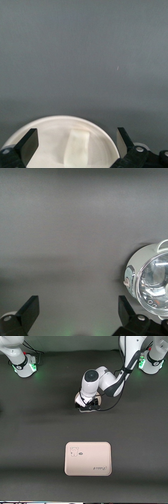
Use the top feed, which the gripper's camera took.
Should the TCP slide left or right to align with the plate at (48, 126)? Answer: Left for the plate at (48, 126).
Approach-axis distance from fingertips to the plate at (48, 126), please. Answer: The plate at (48, 126) is 2.2 inches ahead.
